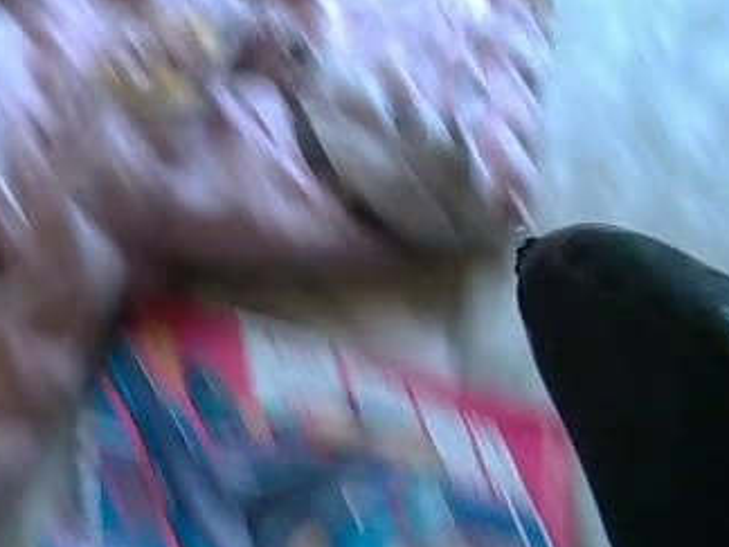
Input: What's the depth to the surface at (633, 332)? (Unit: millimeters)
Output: 86 mm.
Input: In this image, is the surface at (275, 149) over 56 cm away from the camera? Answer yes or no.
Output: No.
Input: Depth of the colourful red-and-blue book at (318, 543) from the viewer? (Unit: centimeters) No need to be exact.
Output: 36 cm.
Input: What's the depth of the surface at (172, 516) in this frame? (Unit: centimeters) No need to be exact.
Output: 35 cm.
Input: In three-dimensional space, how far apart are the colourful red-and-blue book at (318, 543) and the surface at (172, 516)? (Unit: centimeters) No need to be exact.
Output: 6 cm.
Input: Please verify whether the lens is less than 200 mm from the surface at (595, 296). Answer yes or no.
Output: Yes.
